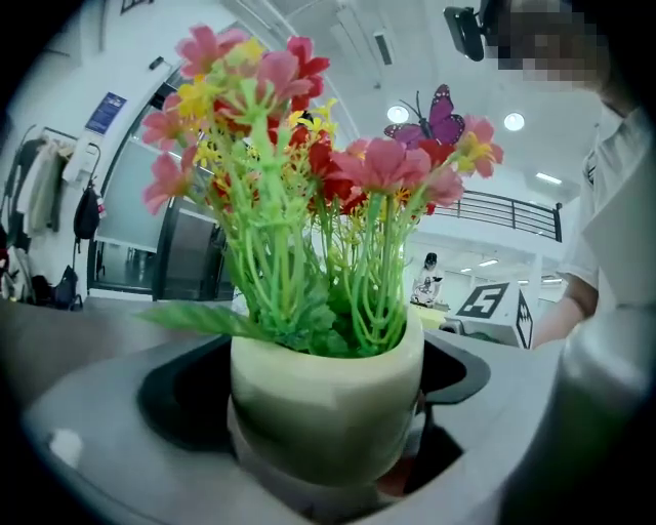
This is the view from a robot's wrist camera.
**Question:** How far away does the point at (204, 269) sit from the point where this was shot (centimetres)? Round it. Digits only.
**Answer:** 197

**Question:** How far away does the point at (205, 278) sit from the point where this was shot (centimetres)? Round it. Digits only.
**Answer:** 201

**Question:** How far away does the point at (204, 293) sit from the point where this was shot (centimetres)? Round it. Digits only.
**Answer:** 202

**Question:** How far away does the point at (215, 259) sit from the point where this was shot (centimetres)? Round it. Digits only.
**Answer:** 210

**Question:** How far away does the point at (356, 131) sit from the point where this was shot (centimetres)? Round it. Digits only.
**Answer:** 356

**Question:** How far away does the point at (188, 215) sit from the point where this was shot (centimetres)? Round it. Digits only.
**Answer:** 163

